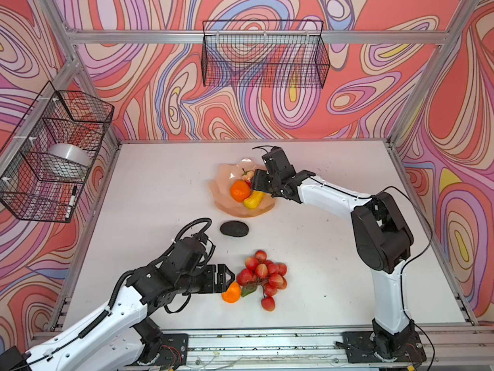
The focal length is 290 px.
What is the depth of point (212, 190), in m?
1.000
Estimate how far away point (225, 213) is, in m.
0.953
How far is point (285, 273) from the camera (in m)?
0.863
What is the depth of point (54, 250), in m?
0.872
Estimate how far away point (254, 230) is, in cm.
96.6
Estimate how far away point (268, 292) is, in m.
0.802
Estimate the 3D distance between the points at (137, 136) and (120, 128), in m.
0.079
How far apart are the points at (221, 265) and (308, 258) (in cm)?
32.8
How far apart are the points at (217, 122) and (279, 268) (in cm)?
64.5
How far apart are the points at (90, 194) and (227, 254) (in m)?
0.572
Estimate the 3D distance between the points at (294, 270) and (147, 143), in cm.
80.9
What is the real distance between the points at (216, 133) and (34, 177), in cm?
68.0
